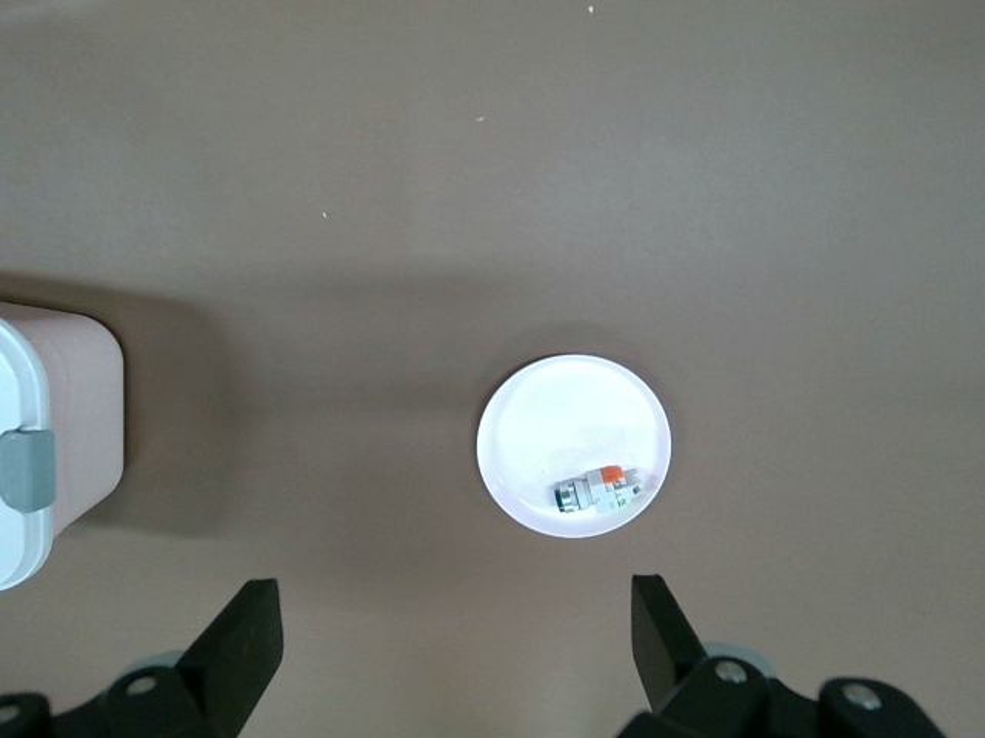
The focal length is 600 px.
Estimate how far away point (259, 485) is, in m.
0.616
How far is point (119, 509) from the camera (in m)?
0.632
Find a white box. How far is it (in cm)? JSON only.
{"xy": [59, 357], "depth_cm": 48.9}
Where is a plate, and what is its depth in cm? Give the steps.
Position in the image: (573, 414)
Edges: (477, 446), (670, 446)
Span in the image = 670 − 477 = 193 px
Actual span ≈ 18.5 cm
Distance = focal length × actual span / span in the image = 600 × 18.5 / 193 = 57.5 cm
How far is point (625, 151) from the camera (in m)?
0.527
